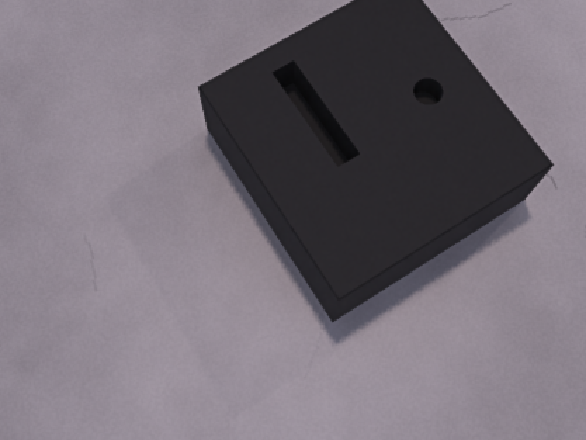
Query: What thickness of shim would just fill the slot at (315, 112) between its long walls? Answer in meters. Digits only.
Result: 0.007
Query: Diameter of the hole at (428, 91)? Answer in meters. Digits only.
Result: 0.009
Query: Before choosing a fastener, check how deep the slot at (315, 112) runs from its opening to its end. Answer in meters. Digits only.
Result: 0.015
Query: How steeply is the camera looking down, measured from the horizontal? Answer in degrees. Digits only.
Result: 73
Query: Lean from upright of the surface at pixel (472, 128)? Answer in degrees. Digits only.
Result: 90
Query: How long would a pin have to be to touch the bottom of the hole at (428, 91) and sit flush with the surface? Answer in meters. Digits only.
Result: 0.009
